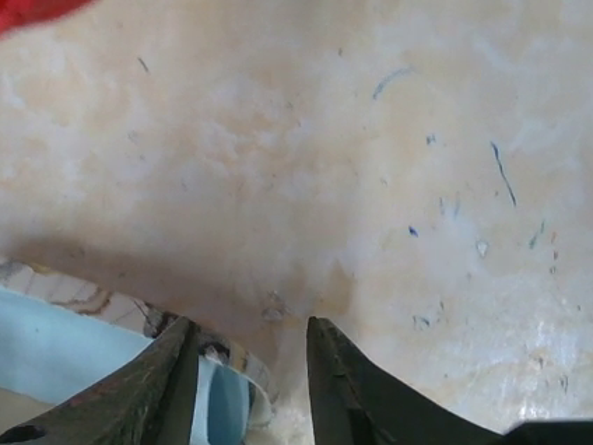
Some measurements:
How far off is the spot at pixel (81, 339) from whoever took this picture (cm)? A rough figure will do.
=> 21
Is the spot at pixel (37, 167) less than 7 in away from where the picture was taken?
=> No.
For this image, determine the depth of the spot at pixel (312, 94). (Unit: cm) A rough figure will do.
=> 22
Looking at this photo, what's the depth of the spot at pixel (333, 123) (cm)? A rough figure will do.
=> 22
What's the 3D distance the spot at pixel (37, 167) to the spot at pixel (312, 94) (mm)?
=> 127
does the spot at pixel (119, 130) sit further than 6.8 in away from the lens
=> Yes.
